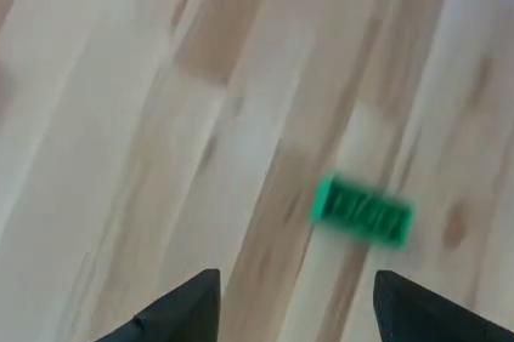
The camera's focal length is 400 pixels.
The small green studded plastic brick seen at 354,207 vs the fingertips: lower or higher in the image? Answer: Higher.
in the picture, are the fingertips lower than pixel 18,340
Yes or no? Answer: No.
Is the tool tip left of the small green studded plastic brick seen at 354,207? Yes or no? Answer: Yes.
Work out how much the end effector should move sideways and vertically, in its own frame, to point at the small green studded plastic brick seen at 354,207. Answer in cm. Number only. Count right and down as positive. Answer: [4.5, 2.4]
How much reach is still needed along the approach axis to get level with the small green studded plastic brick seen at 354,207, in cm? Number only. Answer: 15.0
